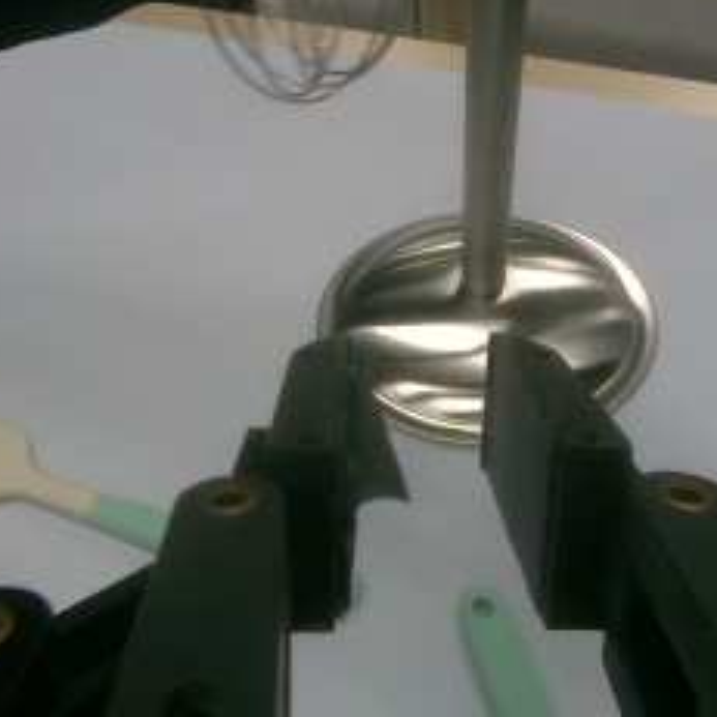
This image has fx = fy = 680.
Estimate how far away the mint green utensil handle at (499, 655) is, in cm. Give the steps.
Actual size ~ 1.7 cm
Edges: (473, 666), (525, 645)
Size in pixels = sqrt((525 - 473)**2 + (666 - 645)**2) = 56 px
Depth = focal length * actual size / size in pixels = 680 * 1.7 / 56 = 20.6 cm
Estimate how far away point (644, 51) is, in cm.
188.4
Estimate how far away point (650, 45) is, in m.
1.908
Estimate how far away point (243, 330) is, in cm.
31.6
